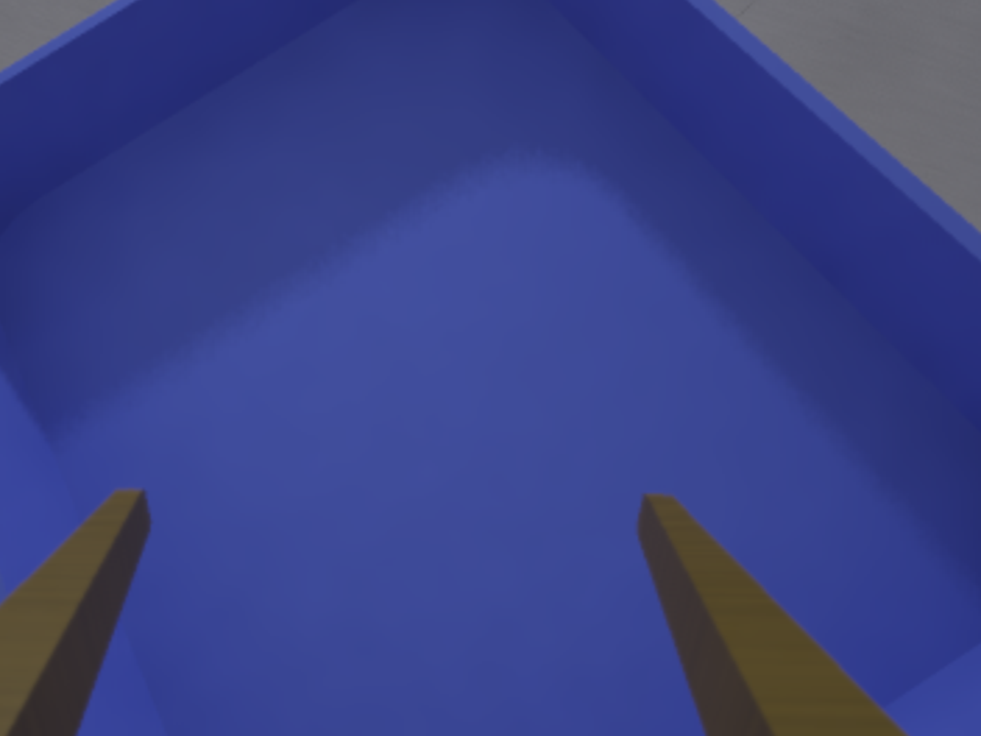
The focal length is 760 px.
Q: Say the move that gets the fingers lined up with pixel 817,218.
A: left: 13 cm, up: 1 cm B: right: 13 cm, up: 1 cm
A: B
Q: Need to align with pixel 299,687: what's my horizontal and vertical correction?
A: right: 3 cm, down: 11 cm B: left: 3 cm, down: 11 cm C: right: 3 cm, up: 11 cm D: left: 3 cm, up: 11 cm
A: B
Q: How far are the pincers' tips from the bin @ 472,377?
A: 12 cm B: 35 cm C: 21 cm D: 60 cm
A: A
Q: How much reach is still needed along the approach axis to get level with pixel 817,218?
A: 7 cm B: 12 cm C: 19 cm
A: B
